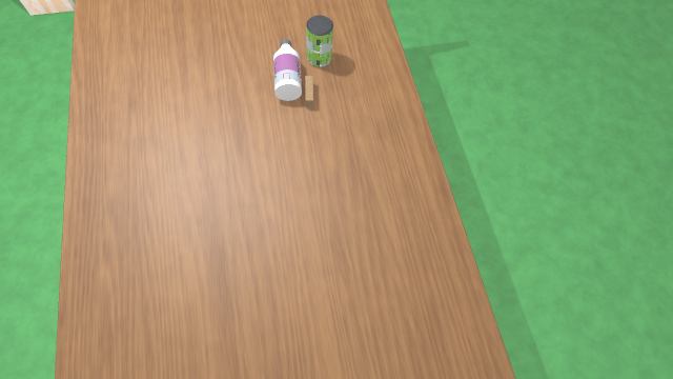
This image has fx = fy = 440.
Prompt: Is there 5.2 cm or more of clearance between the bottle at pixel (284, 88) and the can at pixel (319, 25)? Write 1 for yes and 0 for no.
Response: 0

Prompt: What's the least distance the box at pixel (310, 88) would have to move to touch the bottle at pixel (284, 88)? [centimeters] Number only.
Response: 0.9

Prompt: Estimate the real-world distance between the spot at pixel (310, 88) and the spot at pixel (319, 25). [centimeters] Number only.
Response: 15.1

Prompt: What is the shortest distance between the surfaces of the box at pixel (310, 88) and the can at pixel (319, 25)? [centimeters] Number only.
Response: 5.2

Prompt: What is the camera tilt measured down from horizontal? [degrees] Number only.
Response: 65

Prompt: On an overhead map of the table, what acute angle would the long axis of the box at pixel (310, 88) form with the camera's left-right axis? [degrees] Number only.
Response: 88

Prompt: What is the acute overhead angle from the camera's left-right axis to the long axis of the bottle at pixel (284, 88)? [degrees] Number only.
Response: 85

